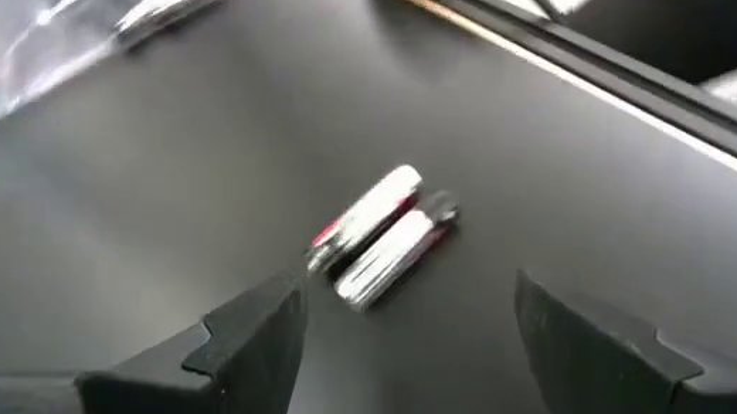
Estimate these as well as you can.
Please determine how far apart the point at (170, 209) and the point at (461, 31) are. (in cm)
18.7
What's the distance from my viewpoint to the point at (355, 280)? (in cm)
18.0
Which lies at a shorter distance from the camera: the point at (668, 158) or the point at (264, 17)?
point at (668, 158)
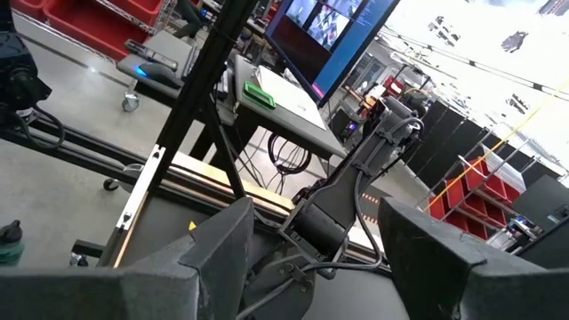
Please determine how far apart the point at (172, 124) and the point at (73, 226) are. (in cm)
120.1
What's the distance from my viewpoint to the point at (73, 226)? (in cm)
132.2
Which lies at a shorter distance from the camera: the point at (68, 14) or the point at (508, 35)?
point at (68, 14)
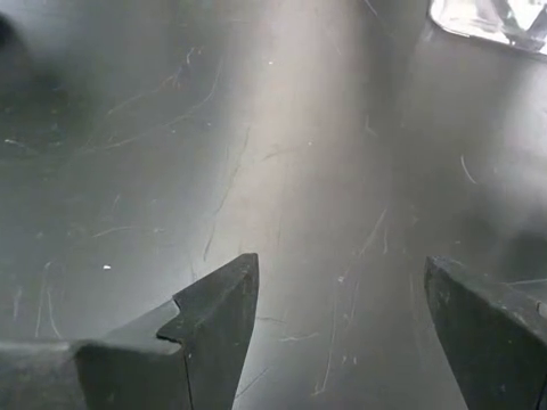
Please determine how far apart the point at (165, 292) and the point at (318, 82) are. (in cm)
20.3
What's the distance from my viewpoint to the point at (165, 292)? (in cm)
21.5
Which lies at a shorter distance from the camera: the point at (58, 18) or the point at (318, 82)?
point at (318, 82)
